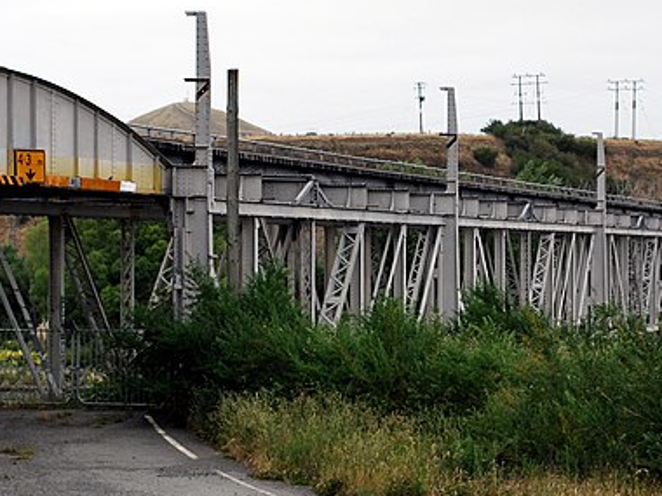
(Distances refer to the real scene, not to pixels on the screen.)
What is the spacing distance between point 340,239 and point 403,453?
16.3 meters

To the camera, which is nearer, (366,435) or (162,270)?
(366,435)

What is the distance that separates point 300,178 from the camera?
33354mm

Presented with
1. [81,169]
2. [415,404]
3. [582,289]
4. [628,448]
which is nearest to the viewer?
[628,448]

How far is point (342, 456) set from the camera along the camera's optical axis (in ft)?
62.1

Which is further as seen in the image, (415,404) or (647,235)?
(647,235)

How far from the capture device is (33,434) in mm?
25790

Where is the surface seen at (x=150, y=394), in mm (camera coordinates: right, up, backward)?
(-3385, -2747, -27711)

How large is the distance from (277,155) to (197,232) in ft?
41.1

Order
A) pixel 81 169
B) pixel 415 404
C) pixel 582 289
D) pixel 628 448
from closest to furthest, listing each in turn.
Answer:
pixel 628 448, pixel 415 404, pixel 81 169, pixel 582 289

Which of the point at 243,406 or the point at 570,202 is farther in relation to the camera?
the point at 570,202

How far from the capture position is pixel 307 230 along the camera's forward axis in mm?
36834

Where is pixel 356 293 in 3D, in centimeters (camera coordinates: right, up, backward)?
(68, -121, -3910)

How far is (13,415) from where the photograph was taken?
2915 cm

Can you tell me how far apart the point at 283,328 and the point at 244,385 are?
3.89 ft

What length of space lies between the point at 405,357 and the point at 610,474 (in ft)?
17.8

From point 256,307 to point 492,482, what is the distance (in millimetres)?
9745

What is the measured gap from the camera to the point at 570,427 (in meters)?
19.1

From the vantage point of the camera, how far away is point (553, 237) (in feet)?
161

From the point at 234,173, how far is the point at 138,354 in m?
3.92

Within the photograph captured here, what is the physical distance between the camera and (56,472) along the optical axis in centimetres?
2056

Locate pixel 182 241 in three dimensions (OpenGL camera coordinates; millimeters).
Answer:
(-3070, 147, -30269)

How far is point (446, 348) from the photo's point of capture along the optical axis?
23382 mm
